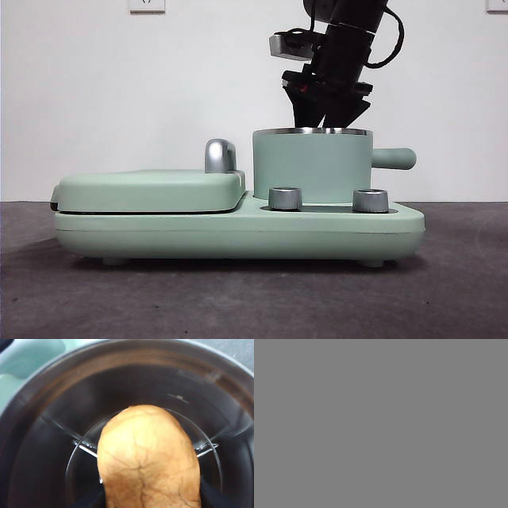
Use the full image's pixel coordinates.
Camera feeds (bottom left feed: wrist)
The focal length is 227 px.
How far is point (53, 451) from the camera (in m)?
0.139
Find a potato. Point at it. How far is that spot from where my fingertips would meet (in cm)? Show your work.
Where the fingertips would meet: pixel (153, 486), depth: about 12.3 cm
Potato: pixel (150, 478), depth: about 10.5 cm
Forward = object depth - fingertip depth = 10.5 - 12.3 = -1.8 cm
Right of the fingertips: about -0.2 cm
Down from the fingertips: about -0.8 cm
Total distance = sqrt(forward^2 + right^2 + down^2) = sqrt((-1.8)^2 + (-0.2)^2 + (-0.8)^2) = 2.0 cm
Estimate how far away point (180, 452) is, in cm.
10.8
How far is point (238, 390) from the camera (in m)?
0.114
